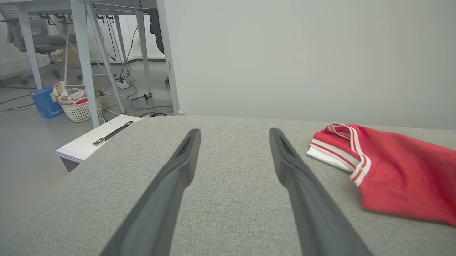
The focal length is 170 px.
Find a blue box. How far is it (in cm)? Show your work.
Position in the image: (46, 103)
Endpoints: (40, 89), (53, 117)
Span in the image = sqrt((53 - 40)^2 + (117 - 89)^2) = 31 px
Physical span: about 21.1 cm
Distance = focal length * physical span / span in the image = 170 * 21.1 / 31 = 115.7 cm
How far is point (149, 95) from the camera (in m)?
1.587
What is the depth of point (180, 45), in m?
0.632
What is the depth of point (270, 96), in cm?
66.8
